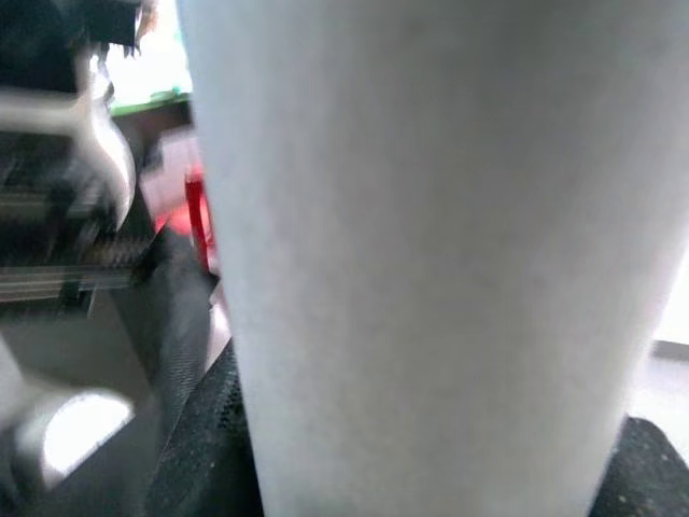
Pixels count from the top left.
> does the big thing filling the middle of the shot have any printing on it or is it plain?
plain, no printing visible
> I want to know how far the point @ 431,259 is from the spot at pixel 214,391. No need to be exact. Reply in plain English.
It's about 4 cm.
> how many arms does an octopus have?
eight
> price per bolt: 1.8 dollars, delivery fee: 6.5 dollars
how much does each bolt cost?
1.8 dollars
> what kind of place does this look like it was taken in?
looks like a cluttered indoor space
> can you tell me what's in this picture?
a large, plain pale grey object fills most of the view up close, with blurry dark, metallic-looking and red things behind it on the left and dark textured pieces near the bottom.
